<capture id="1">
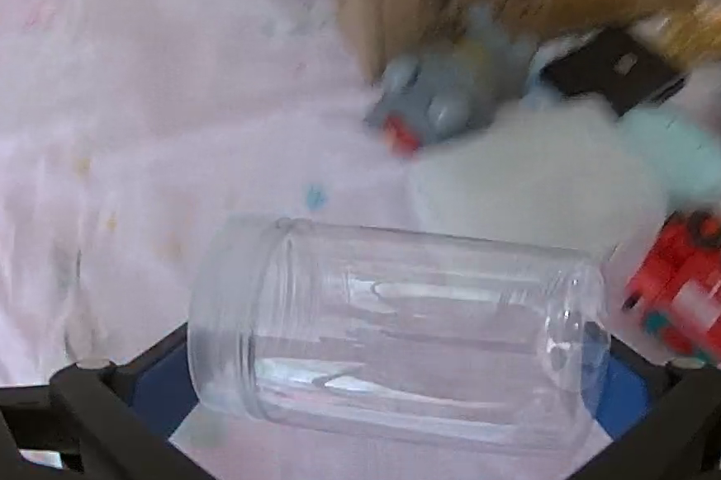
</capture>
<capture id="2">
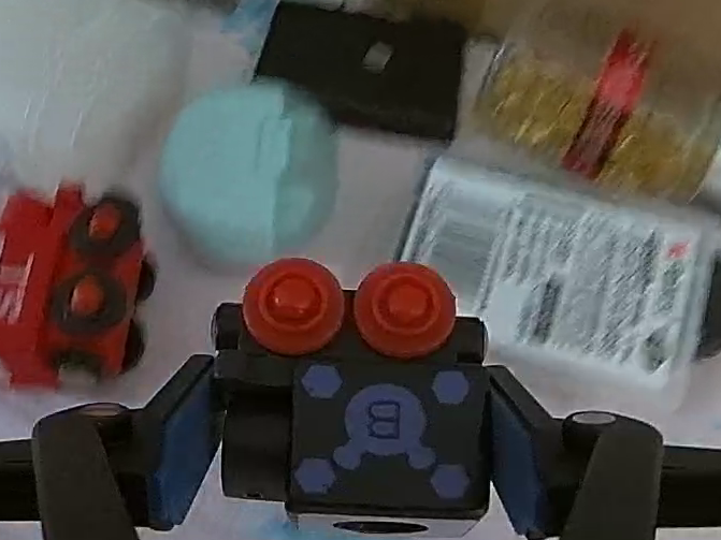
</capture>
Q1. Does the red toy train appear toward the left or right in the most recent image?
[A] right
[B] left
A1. B

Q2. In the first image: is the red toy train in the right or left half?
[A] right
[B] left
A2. A

